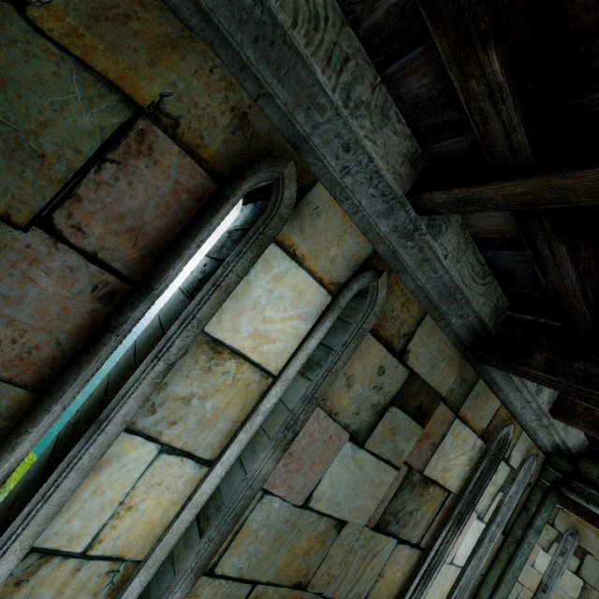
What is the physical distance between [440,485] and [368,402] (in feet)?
5.06

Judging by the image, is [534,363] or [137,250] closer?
[137,250]

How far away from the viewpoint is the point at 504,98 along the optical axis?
1.14 metres

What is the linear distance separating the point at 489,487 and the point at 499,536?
887mm

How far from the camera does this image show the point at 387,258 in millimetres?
2121

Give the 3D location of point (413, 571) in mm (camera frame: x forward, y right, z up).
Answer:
(3053, 1159, -2771)

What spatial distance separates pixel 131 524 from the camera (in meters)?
1.62

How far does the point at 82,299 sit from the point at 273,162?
44.5 inches

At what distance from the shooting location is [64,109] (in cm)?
122

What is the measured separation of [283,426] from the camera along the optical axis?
77.9 inches

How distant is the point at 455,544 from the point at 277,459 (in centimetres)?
292

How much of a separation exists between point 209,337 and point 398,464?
6.84 ft

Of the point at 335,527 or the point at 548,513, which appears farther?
the point at 548,513

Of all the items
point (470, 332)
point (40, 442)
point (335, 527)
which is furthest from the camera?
point (40, 442)

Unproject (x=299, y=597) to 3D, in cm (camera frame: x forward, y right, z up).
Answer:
(234, 0, -233)

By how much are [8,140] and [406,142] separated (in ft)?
6.26

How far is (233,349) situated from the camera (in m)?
1.71

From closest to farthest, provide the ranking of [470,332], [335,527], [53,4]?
[53,4] < [335,527] < [470,332]

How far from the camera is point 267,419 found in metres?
2.10

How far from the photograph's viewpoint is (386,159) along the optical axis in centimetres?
175

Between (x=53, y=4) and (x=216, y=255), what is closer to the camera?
(x=53, y=4)

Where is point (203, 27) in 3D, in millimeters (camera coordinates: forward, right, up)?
(1357, -435, 1232)

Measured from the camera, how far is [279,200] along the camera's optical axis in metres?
1.65
